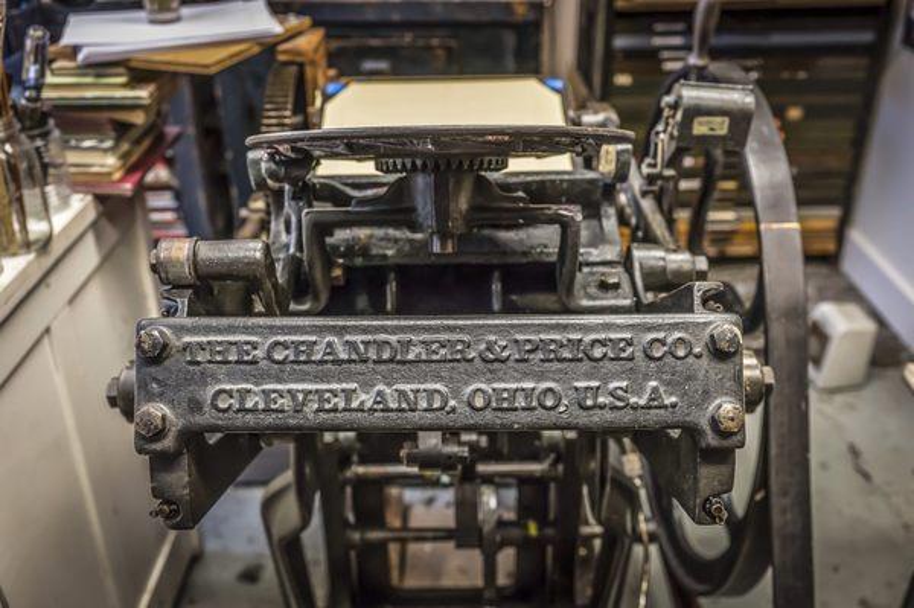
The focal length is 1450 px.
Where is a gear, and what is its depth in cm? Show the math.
Position in the image: (441, 165)
Opposite edges: (375, 165), (506, 163)
Size in the image = √((506 − 375)² + (165 − 163)²) = 131 px
Actual size ≈ 12.7 cm
Depth = focal length × actual size ÷ size in the image = 1450 × 12.7 ÷ 131 = 140.6 cm
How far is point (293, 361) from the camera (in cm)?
134.0
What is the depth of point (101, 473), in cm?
208.3
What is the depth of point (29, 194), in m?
1.85
